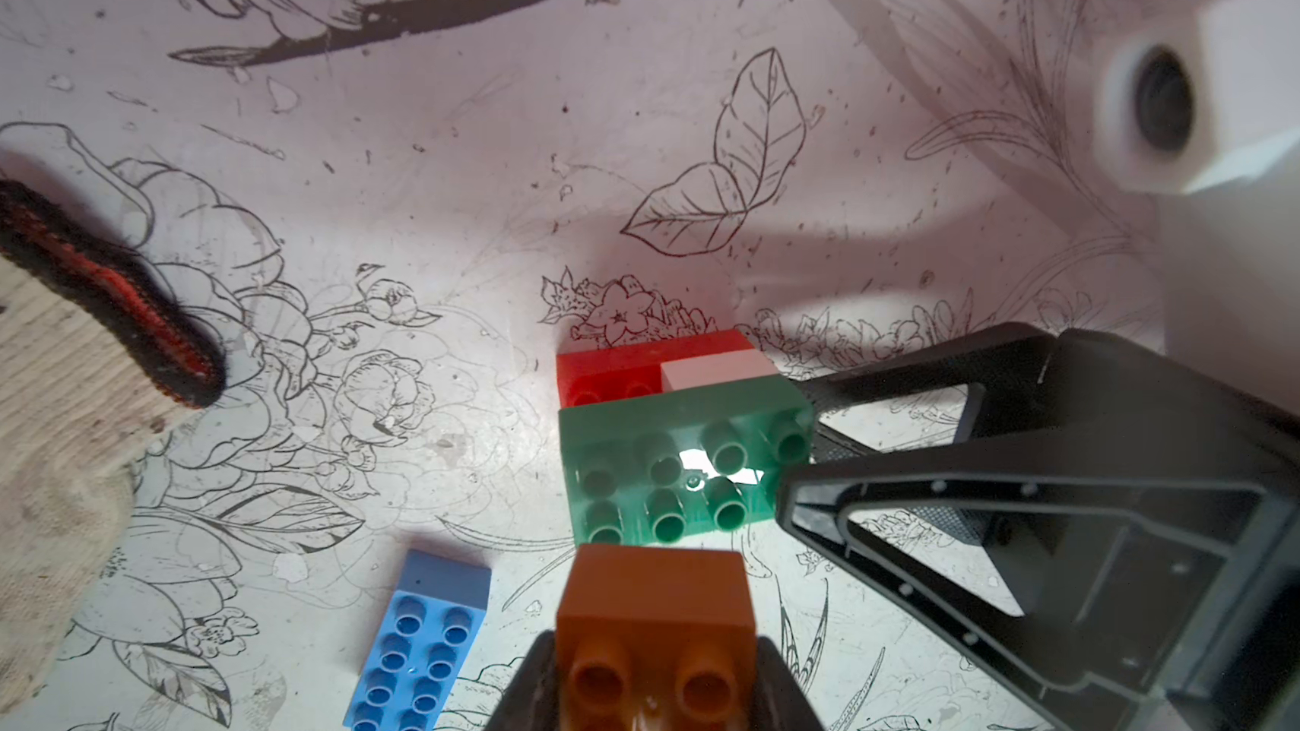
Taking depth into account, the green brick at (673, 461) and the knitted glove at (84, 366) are 16 centimeters apart.
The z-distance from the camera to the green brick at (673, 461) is 12 centimeters.
